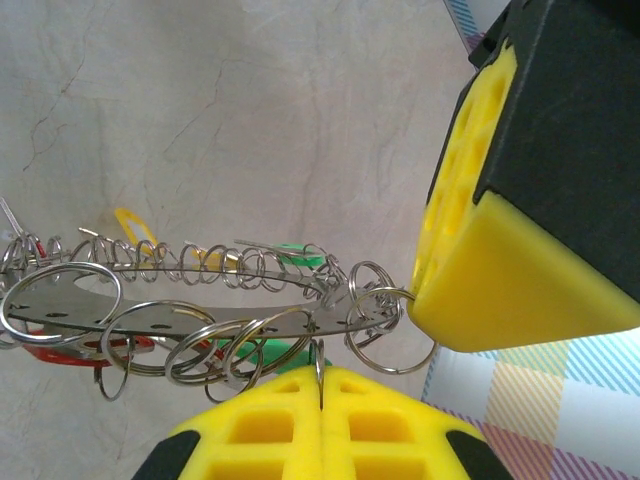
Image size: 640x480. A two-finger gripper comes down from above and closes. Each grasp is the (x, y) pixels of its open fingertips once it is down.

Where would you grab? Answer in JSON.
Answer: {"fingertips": [[139, 262], [165, 226]]}

